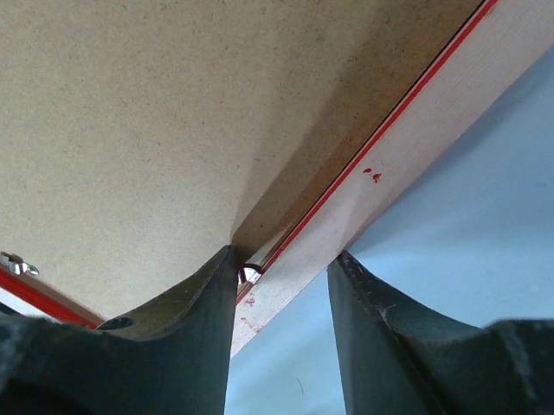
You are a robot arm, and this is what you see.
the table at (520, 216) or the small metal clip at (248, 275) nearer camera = table
